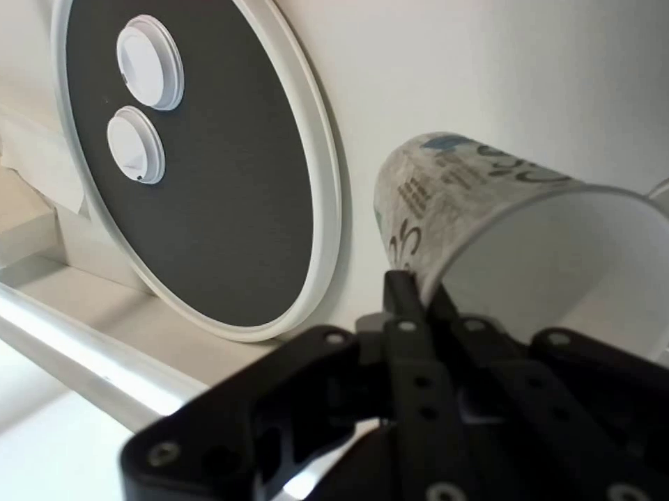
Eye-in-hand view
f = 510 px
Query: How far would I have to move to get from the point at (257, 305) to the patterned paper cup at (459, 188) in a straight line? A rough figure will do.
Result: ~45 cm
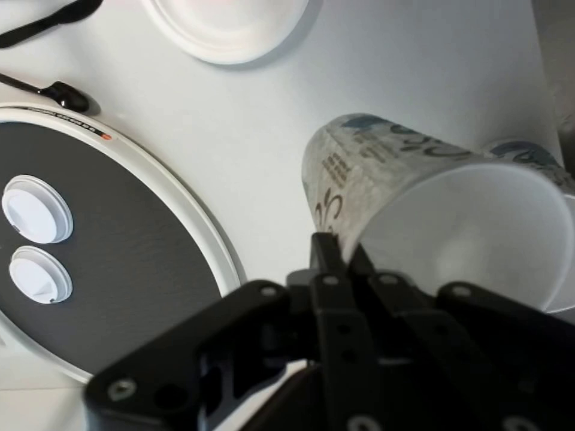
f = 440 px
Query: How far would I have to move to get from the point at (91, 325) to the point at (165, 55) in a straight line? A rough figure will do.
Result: ~43 cm
